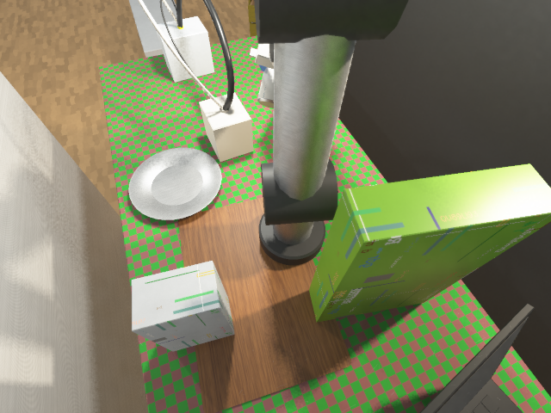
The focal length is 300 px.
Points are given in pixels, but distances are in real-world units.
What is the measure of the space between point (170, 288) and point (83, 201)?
91.8 cm

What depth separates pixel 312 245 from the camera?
20.80 inches

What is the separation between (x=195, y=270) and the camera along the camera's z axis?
365mm

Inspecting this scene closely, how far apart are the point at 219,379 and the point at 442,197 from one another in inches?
15.60

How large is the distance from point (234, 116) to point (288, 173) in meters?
0.306

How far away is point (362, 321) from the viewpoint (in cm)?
49.5

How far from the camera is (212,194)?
612 mm

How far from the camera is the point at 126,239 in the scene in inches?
22.49

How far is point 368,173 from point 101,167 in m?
1.565

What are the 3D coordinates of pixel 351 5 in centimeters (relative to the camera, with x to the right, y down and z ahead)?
(5.2, -13.7, 20.3)

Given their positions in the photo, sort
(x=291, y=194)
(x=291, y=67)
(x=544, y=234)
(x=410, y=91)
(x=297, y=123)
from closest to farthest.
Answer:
(x=291, y=67)
(x=297, y=123)
(x=291, y=194)
(x=544, y=234)
(x=410, y=91)

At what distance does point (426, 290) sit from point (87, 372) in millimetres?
808

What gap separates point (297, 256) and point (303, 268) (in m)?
0.037

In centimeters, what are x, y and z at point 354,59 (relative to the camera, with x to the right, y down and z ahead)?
(26.7, -49.8, 101.3)

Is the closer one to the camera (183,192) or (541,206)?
(541,206)

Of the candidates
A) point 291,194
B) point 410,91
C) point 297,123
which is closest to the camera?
point 297,123

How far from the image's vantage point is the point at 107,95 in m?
0.804

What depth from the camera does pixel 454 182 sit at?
10.84 inches

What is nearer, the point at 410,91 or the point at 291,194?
the point at 291,194

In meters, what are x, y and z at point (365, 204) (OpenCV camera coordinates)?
(0.079, -0.002, 0.261)

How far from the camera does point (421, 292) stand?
43.6cm

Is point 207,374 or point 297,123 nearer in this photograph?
point 297,123

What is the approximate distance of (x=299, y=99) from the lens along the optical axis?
278mm
